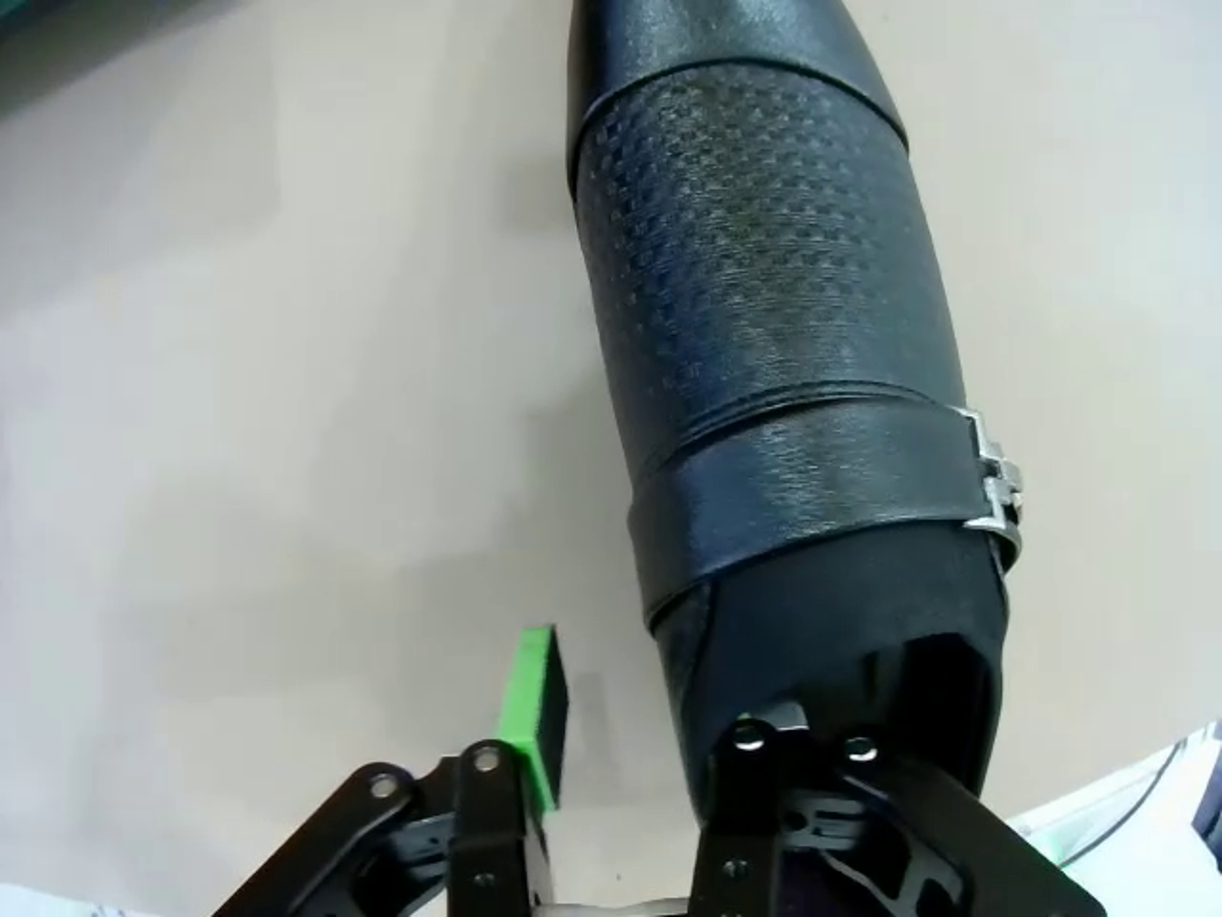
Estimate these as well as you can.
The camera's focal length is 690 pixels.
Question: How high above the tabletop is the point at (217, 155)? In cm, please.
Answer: 0.0cm

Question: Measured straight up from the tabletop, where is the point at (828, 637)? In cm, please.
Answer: 9.5cm

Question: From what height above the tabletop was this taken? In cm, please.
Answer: 18.2cm

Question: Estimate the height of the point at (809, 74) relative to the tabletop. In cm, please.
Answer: 4.3cm

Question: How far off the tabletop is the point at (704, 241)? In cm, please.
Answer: 5.7cm

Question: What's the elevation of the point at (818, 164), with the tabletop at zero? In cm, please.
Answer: 5.4cm

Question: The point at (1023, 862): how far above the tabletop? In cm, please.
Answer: 13.2cm

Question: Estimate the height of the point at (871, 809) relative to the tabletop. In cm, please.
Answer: 11.4cm

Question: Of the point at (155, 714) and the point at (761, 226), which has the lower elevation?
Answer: The point at (155, 714)

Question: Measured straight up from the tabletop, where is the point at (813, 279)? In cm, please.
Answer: 6.5cm

